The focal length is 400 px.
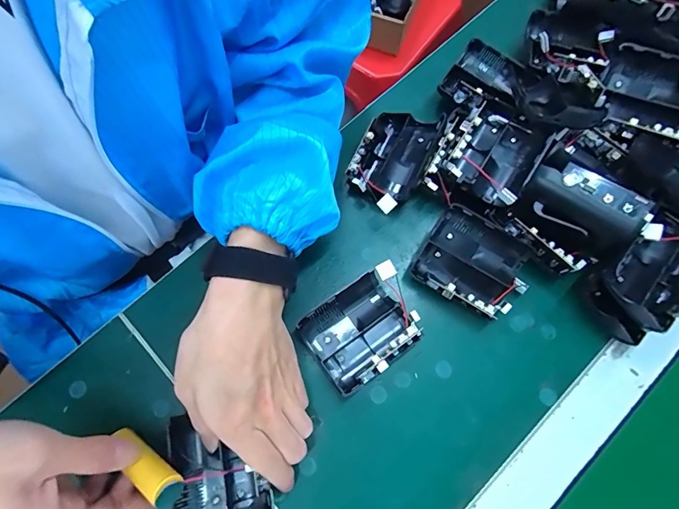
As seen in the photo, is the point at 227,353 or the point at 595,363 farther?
the point at 595,363

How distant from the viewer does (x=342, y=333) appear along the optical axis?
1.058 ft

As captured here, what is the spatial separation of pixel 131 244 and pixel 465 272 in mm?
273

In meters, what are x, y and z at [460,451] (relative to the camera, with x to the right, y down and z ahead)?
(0.094, 0.153, 0.311)

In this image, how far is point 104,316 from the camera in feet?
1.297

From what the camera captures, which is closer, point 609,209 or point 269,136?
point 269,136

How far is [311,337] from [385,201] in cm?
12.6

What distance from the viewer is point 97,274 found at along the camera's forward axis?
0.332m

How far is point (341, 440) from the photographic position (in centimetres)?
31.2

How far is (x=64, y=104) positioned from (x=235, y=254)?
12.1cm

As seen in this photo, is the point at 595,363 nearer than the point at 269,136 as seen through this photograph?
No

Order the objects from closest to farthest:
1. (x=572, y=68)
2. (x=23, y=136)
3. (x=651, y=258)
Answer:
(x=23, y=136) → (x=651, y=258) → (x=572, y=68)

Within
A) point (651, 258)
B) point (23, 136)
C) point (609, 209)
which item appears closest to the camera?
point (23, 136)

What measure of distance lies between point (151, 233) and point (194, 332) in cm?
12.0

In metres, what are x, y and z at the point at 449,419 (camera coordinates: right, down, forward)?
(0.087, 0.131, 0.317)

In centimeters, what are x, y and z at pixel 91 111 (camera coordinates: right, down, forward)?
(-12.5, -7.2, 20.0)

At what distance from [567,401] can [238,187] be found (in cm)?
29.8

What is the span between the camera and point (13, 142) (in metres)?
0.208

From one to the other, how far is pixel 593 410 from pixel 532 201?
17.0cm

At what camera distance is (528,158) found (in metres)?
0.338

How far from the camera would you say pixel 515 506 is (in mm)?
297

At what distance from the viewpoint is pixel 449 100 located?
1.204ft

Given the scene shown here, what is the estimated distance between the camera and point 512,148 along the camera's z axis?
1.133 ft
